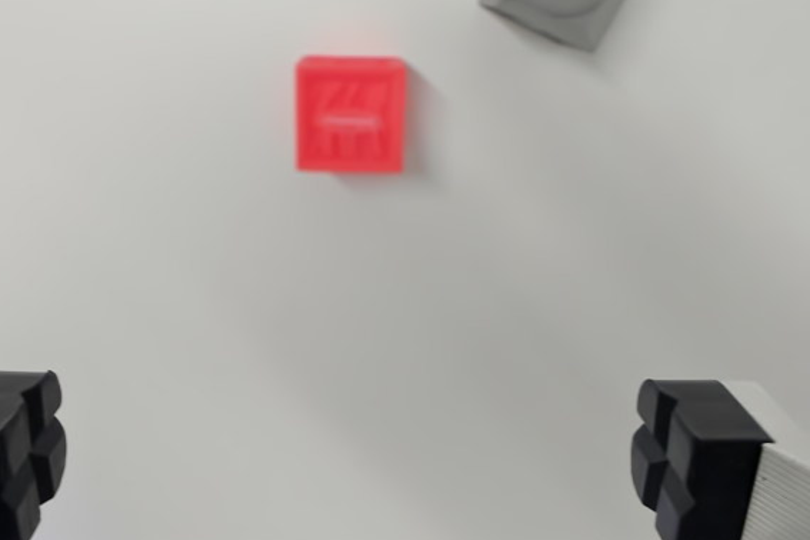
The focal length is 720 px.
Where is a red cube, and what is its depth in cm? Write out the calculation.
Position in the image: (350, 99)
Endpoints: (352, 57), (352, 172)
Span in the image = 172 - 57 = 115 px
Real span ~ 5.7 cm
Distance from the camera = focal length * real span / span in the image = 720 * 5.7 / 115 = 35.7 cm
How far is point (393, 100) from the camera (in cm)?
35.4
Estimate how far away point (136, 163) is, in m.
0.41
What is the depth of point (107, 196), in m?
0.42
